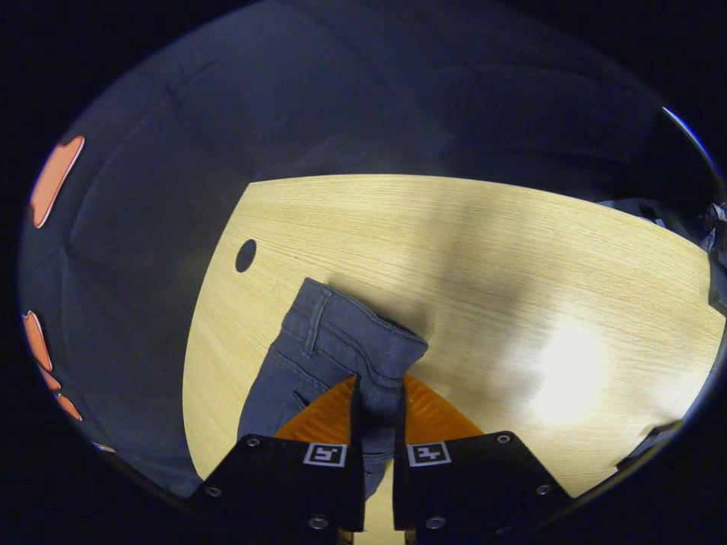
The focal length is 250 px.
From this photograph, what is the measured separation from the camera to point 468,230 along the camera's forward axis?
6.54 inches

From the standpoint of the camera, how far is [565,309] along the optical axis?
0.365 feet

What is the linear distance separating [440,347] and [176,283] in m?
0.422

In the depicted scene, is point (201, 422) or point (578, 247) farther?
point (201, 422)

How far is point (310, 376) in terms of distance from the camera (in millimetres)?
177

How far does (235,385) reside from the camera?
0.817 ft

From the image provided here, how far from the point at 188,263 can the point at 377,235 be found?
13.62 inches

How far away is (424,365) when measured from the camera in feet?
0.497

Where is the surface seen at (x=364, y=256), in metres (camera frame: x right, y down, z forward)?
(0.001, -0.015, 0.208)

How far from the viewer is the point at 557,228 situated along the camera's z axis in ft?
0.418

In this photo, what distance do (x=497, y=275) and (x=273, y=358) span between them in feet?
0.680

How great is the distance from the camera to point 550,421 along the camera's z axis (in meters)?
0.091

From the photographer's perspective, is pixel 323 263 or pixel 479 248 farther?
pixel 323 263

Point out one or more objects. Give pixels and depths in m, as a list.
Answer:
- table (493, 250): 0.151 m
- jeans (335, 341): 0.176 m

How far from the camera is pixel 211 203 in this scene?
0.344m

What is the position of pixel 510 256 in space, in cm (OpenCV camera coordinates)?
(9.9, -1.3, 14.3)

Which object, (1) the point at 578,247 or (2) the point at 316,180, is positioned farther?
(2) the point at 316,180

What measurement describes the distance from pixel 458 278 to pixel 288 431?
5.73 inches
